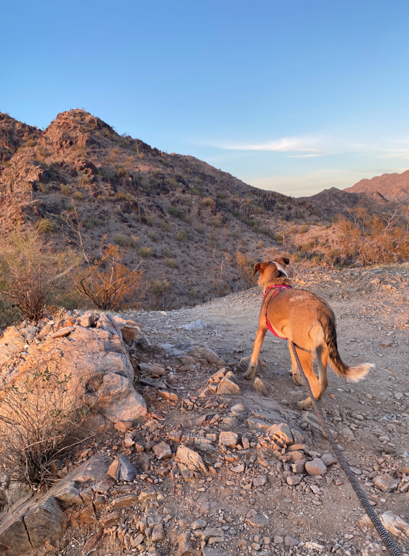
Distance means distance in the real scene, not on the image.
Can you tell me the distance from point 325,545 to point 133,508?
135cm

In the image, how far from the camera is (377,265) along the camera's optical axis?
42.4 ft

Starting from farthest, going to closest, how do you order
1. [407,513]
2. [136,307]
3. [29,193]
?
[29,193] → [136,307] → [407,513]

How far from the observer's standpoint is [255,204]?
42.3 meters

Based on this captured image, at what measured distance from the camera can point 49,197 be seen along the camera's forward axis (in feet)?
84.3

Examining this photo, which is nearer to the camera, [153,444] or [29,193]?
[153,444]

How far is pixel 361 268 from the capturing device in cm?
1305

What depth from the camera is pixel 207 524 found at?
2.26m

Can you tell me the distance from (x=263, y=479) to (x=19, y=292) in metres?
5.62

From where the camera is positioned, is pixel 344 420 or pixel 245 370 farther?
pixel 245 370

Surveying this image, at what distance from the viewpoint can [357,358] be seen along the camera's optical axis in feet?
19.4

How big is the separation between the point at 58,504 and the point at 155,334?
4.11 meters

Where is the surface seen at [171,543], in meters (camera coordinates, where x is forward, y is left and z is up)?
(2.18, 0.22, -1.77)

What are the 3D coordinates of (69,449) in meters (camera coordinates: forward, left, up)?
(3.12, 1.29, -1.63)

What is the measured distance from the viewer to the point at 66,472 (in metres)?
2.90

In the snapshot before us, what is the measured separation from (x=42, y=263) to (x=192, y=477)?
25.7 ft

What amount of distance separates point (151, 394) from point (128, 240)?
70.1 ft

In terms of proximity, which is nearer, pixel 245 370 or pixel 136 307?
pixel 245 370

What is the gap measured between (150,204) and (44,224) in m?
14.1

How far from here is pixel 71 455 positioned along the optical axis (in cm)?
306

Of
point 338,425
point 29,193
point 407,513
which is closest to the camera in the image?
point 407,513

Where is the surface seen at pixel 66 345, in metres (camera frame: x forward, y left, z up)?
(3.71, 1.57, -0.76)

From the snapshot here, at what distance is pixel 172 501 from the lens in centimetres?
248
